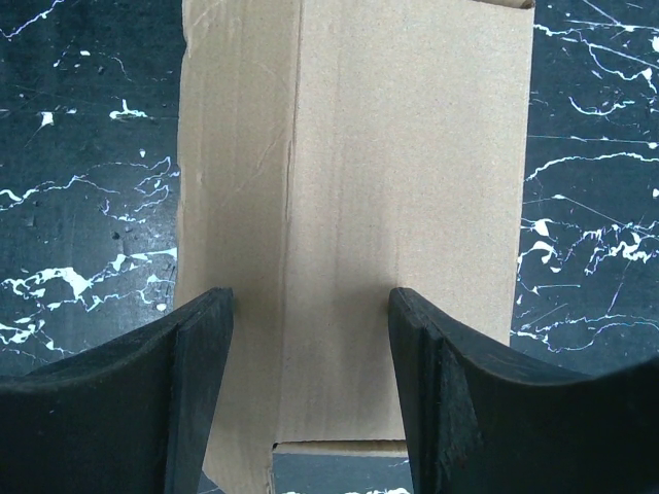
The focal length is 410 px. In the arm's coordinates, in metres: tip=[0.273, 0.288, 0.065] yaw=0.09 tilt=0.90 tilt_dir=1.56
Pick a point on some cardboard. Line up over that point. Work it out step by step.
Cardboard: pixel (353, 131)
Where the gripper would land: (308, 296)
Gap right in the image ≈ 0.015 m
Gap up in the image ≈ 0.060 m
Image right, in the arm's axes = (cos(yaw), sin(yaw)) = (cos(0.09), sin(0.09)) = (0.996, 0.090)
Image up, in the arm's axes = (-sin(yaw), cos(yaw)) = (-0.090, 0.996)
Move = gap right × image right + gap up × image up = 0.015 × (0.996, 0.090) + 0.060 × (-0.090, 0.996) = (0.010, 0.061) m
Target = tip + move = (0.273, 0.288) + (0.010, 0.061) = (0.283, 0.349) m
Distance to move = √(0.010² + 0.061²) = 0.062 m
Lined up already (within 0.02 m)? 0.062 ≥ 0.02, so no
